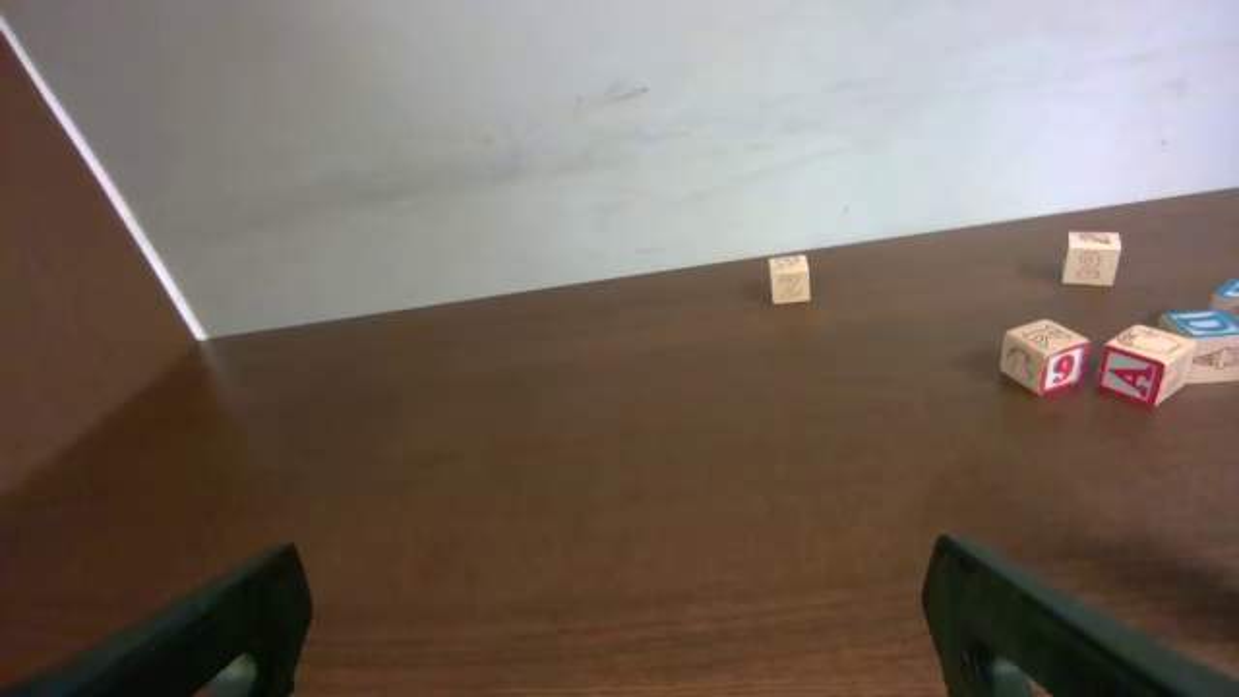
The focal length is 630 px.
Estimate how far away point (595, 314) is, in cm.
55.5
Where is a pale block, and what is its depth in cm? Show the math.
Location: (1147, 355)
Edges: (1134, 402), (1155, 329)
Span in pixels = sqrt((1155 - 1134)^2 + (402 - 329)^2) = 76 px
Actual span: about 4.1 cm
Distance = focal length * actual span / span in pixels = 630 * 4.1 / 76 = 34.0 cm
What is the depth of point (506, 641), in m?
0.283
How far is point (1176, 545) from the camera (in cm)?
26.2
